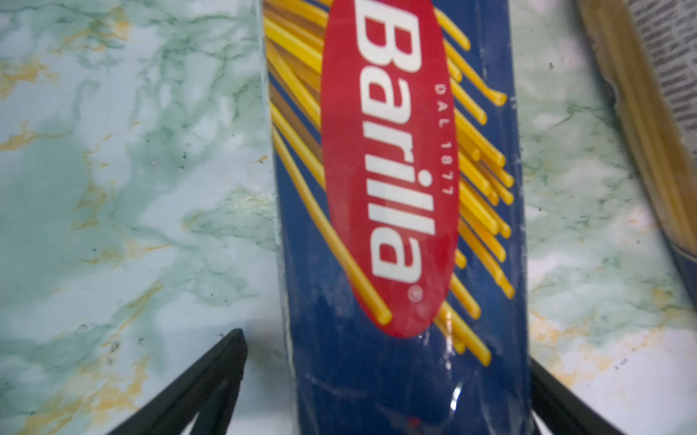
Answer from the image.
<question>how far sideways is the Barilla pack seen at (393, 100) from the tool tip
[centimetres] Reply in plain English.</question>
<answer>Best guess: 0.8 centimetres right.</answer>
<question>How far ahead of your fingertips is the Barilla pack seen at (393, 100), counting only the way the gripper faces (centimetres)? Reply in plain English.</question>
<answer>0.5 centimetres more.</answer>
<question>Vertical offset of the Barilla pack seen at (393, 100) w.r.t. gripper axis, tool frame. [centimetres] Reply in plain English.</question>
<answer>Jog 8.1 centimetres up.</answer>
